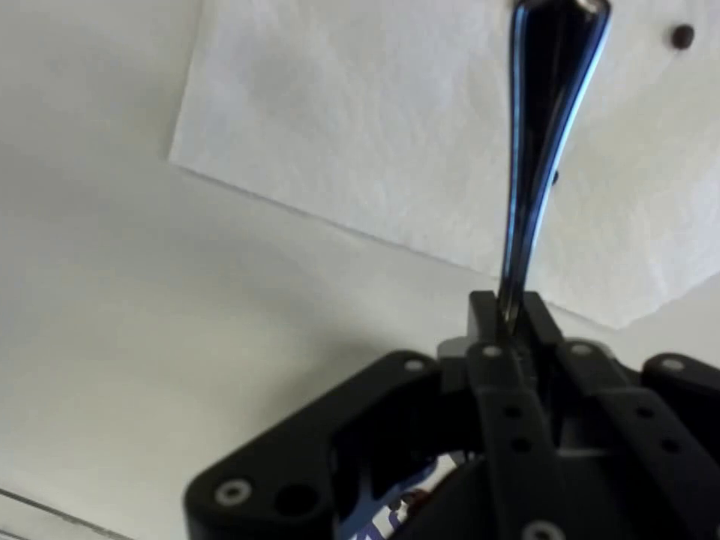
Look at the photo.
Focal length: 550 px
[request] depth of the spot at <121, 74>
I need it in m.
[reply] 0.213m.
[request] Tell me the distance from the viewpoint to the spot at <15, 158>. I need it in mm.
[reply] I'd estimate 231mm.
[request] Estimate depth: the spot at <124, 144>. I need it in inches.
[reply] 8.9in.
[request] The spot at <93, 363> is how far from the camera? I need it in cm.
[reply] It's roughly 28.1cm from the lens.
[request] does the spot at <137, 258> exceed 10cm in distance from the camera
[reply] Yes.
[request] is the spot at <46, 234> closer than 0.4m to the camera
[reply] Yes.
